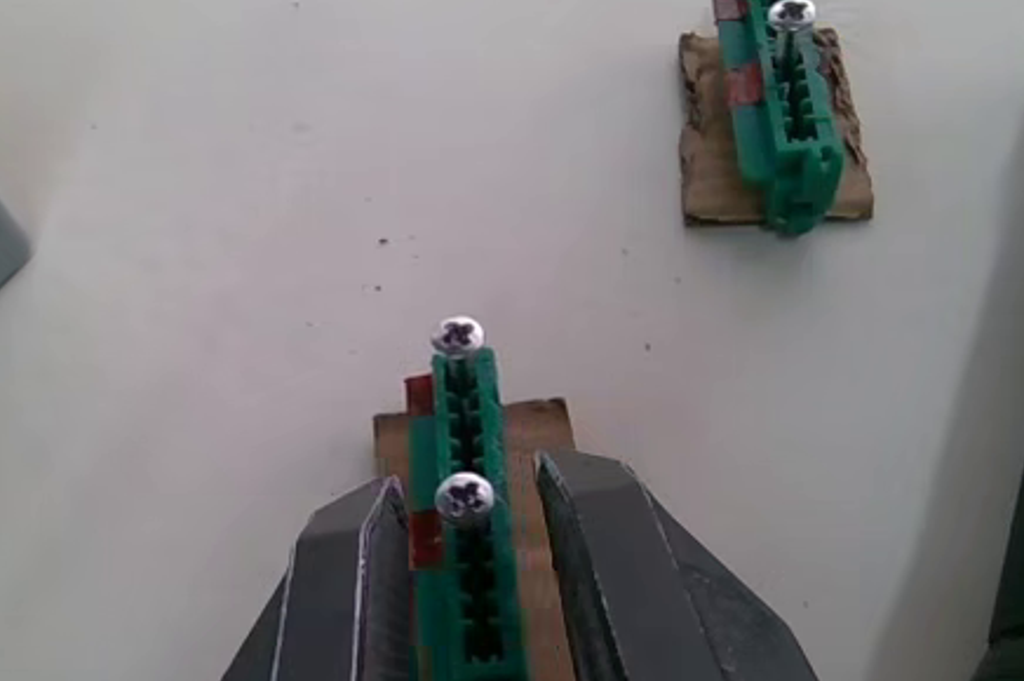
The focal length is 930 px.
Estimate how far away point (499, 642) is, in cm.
9.9
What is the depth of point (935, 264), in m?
0.134
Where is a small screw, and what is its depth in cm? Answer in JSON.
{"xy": [463, 499], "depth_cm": 10.5}
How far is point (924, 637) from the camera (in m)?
0.111
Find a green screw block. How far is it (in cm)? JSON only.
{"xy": [787, 135], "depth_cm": 13.0}
